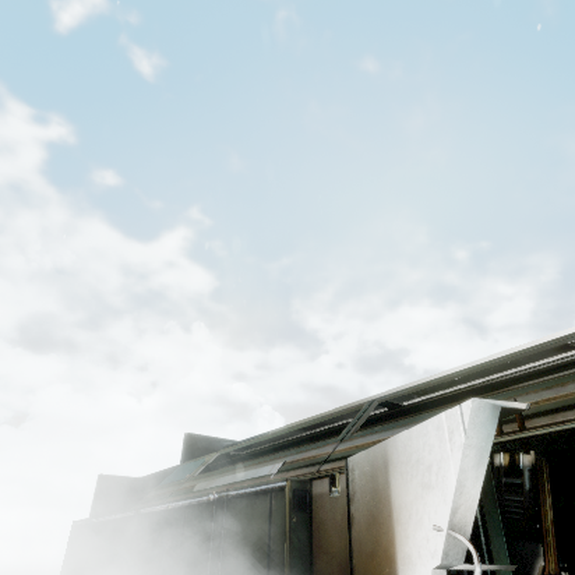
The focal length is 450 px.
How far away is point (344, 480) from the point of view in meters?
3.61

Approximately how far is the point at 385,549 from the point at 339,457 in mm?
1603

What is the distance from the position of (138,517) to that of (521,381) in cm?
532

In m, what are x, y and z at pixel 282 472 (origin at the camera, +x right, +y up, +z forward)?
(-0.04, -1.96, 4.62)

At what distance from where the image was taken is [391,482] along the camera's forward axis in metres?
2.53

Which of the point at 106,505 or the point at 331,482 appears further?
the point at 106,505

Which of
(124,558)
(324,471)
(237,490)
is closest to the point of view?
(324,471)

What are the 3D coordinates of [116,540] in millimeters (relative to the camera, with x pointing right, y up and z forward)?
(-2535, -3814, 6658)

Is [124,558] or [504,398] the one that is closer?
[504,398]

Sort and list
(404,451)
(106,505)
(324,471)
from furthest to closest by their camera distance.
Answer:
(106,505)
(324,471)
(404,451)

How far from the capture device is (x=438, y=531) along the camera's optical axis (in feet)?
6.70

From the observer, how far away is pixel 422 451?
2.29 m

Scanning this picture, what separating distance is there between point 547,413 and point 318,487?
2.03 meters

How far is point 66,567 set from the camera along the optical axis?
27.1 feet

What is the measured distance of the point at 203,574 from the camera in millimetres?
4471

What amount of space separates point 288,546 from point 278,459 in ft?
4.80

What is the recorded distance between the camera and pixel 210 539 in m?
4.58

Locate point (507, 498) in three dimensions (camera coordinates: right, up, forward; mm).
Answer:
(1322, -1285, 2626)

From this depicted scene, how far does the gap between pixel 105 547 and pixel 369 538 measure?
19.6 ft

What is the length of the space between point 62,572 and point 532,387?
30.1ft

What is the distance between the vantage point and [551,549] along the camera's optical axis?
7.98 ft

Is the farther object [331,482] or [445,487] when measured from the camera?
[331,482]

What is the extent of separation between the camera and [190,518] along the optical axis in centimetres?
505
